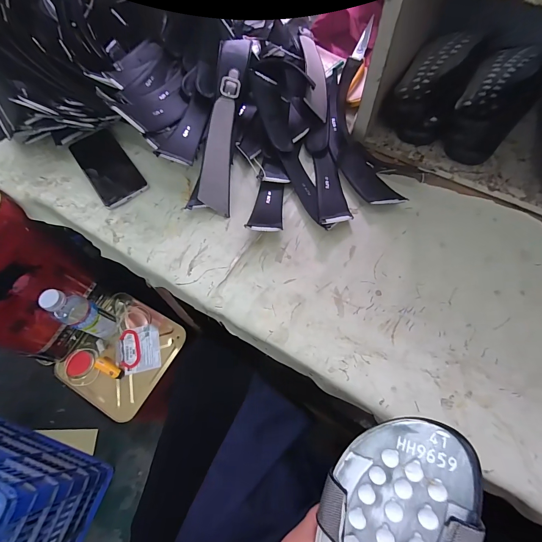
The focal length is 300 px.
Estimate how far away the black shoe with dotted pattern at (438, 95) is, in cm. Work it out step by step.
Endpoints: (463, 32), (403, 142)
Real size ≈ 20.3 cm
Size in the image = sqrt((463 - 403)^2 + (142 - 32)^2) = 125 px
Depth = focal length * real size / size in the image = 300 * 20.3 / 125 = 48.7 cm
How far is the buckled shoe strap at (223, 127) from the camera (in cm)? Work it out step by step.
Endpoints: (235, 39), (212, 209)
Real size ≈ 25.8 cm
Size in the image = sqrt((235 - 212)^2 + (209 - 39)^2) = 172 px
Depth = focal length * real size / size in the image = 300 * 25.8 / 172 = 45.0 cm
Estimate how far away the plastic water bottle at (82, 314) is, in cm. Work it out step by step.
Endpoints: (39, 296), (118, 330)
Real size ≈ 18.6 cm
Size in the image = sqrt((118 - 39)^2 + (330 - 296)^2) = 86 px
Depth = focal length * real size / size in the image = 300 * 18.6 / 86 = 64.9 cm
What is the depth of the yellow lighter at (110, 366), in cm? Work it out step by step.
Endpoints: (95, 360), (123, 375)
Real size ≈ 7.4 cm
Size in the image = sqrt((123 - 95)^2 + (375 - 360)^2) = 32 px
Depth = focal length * real size / size in the image = 300 * 7.4 / 32 = 69.4 cm
